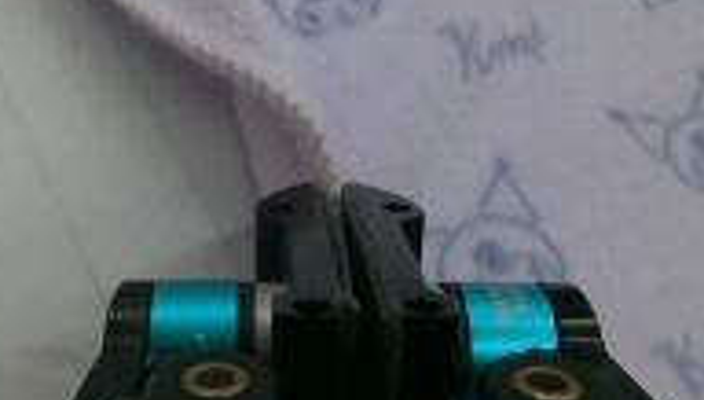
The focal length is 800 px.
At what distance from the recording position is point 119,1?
118 mm

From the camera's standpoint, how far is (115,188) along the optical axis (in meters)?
0.115

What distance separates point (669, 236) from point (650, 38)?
0.182 ft

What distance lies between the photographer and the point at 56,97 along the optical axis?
120 mm

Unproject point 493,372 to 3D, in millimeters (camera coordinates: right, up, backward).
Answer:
(12, -16, -74)

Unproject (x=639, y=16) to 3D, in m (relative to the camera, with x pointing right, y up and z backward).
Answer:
(0.059, 0.038, -0.175)

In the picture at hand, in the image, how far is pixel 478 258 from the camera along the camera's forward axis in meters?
0.114

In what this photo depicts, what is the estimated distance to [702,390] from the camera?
4.51 inches

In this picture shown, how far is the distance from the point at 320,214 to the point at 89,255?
0.037 meters

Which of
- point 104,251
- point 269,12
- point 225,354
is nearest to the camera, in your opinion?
point 225,354

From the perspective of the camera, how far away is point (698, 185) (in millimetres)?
147

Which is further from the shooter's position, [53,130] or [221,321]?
[53,130]

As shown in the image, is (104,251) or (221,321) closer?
(221,321)

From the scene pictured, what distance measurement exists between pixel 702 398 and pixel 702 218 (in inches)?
1.50

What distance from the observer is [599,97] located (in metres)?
0.154

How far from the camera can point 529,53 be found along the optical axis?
0.505ft

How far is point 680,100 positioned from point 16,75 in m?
0.123

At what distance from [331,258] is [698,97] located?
110 millimetres

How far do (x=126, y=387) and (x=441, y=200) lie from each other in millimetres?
60

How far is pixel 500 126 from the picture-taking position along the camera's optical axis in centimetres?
13.6

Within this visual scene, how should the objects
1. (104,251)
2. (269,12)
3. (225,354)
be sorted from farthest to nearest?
(269,12) > (104,251) > (225,354)

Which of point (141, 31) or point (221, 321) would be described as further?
point (141, 31)

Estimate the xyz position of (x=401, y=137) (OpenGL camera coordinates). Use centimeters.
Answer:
(0.7, 0.9, -12.4)
